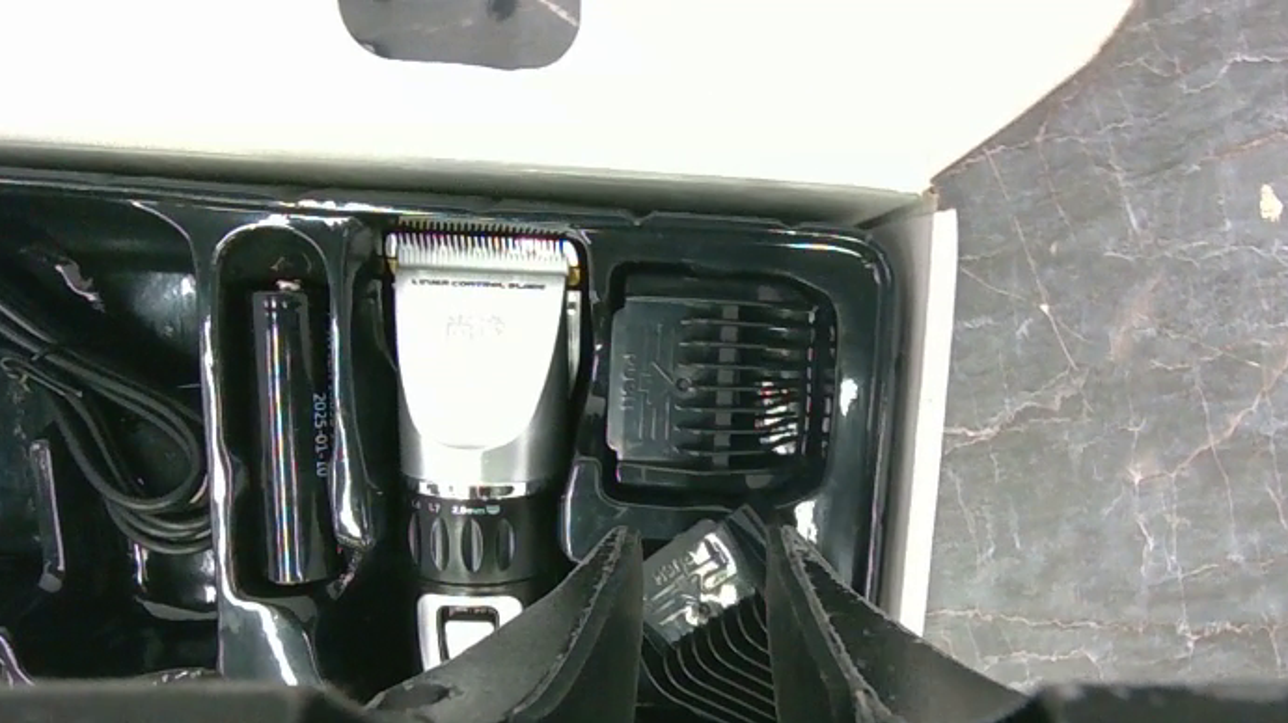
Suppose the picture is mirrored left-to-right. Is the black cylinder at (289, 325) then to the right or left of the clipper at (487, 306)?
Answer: right
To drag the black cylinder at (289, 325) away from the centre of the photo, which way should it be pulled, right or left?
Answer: left
